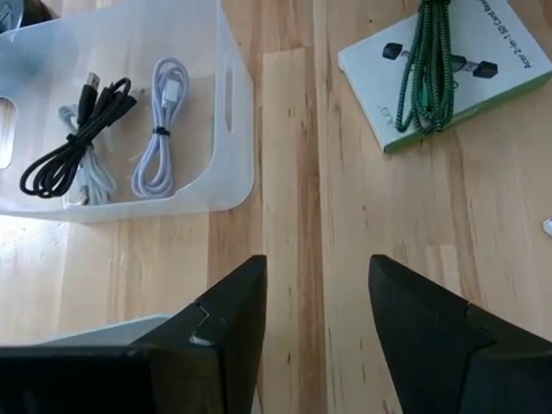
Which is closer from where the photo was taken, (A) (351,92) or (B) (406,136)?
(B) (406,136)

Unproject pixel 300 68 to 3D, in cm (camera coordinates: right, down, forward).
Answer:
(2.0, -11.2, 30.2)

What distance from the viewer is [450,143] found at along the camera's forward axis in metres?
0.253

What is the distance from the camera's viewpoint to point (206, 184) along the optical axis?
0.230 m

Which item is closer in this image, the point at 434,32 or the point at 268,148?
the point at 434,32

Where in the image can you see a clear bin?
(214, 185)

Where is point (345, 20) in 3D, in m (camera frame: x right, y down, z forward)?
(0.057, -0.152, 0.301)

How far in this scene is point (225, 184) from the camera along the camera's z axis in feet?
0.820

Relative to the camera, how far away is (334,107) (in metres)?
0.286

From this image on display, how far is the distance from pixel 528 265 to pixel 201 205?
21.8 cm

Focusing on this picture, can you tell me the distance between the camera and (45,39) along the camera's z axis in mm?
295

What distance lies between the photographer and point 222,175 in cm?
23.8

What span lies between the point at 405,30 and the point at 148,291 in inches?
10.79

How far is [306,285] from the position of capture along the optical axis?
10.23 inches

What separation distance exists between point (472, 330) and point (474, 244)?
0.195 metres

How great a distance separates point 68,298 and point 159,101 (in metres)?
0.182

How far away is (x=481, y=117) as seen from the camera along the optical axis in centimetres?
25.1

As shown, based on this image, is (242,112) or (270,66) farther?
(270,66)
